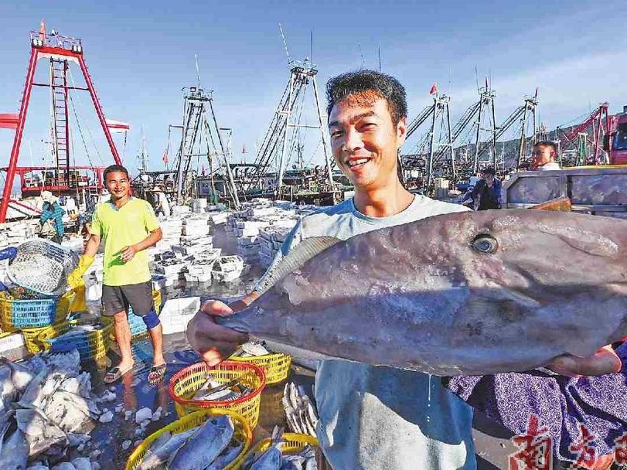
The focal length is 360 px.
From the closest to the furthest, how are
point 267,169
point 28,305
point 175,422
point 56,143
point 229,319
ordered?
point 229,319 < point 175,422 < point 28,305 < point 56,143 < point 267,169

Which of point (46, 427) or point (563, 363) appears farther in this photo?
point (46, 427)

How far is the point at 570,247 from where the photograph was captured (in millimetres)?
1143

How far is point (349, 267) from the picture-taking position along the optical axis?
1.34 meters

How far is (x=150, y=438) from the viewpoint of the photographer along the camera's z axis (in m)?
3.15

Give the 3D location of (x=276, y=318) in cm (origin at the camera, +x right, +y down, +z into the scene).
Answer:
(-14, 32, 143)

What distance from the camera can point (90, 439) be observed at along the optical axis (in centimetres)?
356

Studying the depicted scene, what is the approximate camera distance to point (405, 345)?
1241mm

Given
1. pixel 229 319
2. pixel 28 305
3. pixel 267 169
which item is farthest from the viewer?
pixel 267 169

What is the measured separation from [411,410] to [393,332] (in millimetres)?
579

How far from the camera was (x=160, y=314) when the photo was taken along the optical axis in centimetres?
597

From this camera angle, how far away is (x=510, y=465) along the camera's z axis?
9.55ft

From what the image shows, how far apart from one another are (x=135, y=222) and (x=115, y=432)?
240cm

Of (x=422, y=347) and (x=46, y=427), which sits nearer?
(x=422, y=347)

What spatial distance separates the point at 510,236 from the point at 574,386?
174 centimetres

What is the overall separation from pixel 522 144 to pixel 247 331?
3888cm

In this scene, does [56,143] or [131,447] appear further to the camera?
[56,143]

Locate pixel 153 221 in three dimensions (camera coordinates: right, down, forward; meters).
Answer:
(-2.16, -0.19, 4.91)

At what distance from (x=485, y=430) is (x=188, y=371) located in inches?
121

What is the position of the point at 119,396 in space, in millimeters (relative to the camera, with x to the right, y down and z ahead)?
(-2231, 1848, 4258)

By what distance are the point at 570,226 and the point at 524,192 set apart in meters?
6.84

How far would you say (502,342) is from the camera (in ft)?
3.80

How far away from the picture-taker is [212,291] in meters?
7.90
